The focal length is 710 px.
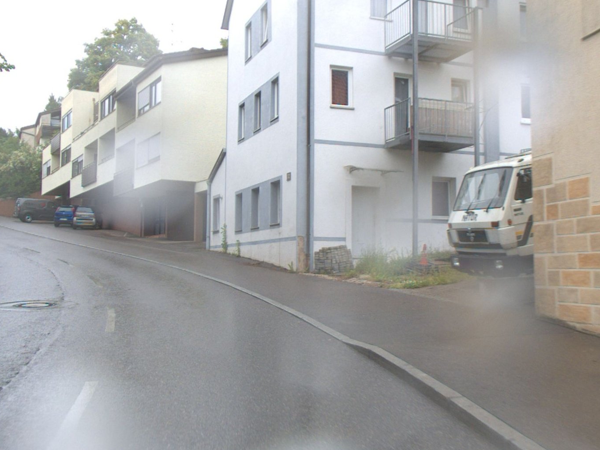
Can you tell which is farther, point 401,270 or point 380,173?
point 380,173

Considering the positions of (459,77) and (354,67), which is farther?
(459,77)

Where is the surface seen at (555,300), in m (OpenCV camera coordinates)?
(3.41, 0.96, 9.52)

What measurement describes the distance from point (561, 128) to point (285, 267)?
11.5 meters

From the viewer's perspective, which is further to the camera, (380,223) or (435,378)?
(380,223)

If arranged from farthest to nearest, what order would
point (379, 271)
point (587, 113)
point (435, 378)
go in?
point (379, 271) > point (587, 113) > point (435, 378)

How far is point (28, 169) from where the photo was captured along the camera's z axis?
224 feet

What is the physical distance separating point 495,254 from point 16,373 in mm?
8269

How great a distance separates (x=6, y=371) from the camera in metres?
7.50

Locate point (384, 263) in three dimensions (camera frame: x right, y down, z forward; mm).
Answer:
(2043, 890, 17187)

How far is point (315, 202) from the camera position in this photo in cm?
1931

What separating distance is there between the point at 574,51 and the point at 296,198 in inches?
426

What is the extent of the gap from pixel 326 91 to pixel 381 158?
2.38 metres

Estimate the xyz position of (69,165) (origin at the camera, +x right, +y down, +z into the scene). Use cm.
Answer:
(-1764, -437, 5448)

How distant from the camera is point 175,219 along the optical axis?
38868 mm

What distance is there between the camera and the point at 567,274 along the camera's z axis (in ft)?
30.5

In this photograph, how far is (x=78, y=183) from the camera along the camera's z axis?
168ft

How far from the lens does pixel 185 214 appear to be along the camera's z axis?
1541 inches

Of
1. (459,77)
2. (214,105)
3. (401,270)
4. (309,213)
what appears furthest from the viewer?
(214,105)

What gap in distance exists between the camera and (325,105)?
19.6 m

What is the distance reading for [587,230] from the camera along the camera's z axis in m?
8.89

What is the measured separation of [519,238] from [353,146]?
27.2 ft

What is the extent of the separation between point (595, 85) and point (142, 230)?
36396 mm
